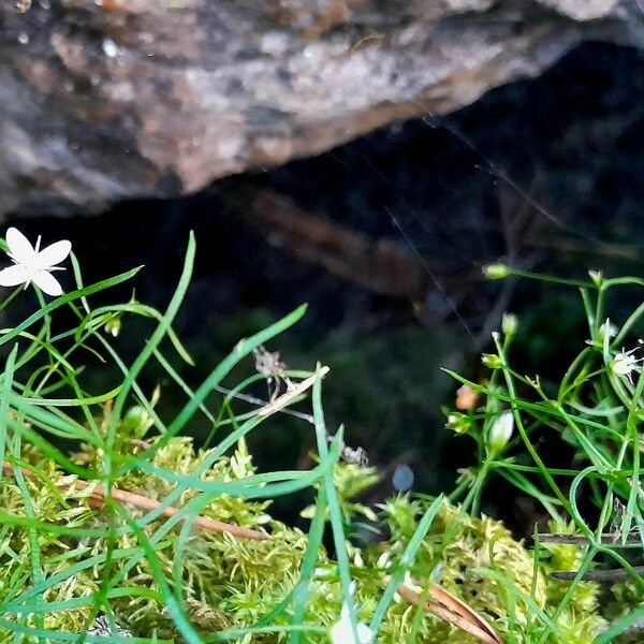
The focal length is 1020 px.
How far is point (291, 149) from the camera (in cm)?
16.2
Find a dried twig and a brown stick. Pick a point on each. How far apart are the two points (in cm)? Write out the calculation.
Dried twig: at (585, 539), depth ~ 13.2 cm
Brown stick: at (452, 612), depth ~ 12.4 cm
Difference in the image plane ~ 2.0 cm
Depth difference = 13.2 - 12.4 = 0.8 cm
Distance = sqrt(difference in the image plane**2 + depth difference**2) = sqrt(2.0**2 + 0.8**2) = 2.2 cm
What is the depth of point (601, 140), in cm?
16.3
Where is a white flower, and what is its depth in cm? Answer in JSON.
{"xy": [500, 432], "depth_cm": 13.8}
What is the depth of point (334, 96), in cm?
15.6
